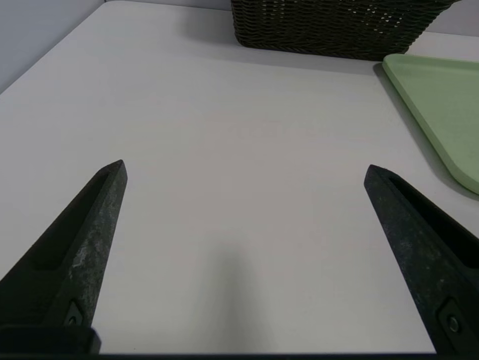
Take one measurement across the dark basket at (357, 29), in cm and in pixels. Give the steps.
Physical size ≈ 23.9 cm
Edge pixels: (235, 30), (423, 30)
Size in the image = 423 - 235 = 188 px
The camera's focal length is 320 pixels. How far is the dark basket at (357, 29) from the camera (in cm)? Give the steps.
Depth = focal length * physical size / size in the image = 320 * 23.9 / 188 = 40.7 cm
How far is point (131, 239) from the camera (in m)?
0.210
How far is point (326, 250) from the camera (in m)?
0.214
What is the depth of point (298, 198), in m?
0.247
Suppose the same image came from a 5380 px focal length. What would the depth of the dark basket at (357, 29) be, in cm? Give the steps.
Depth = focal length * physical size / size in the image = 5380 * 23.9 / 188 = 683.9 cm
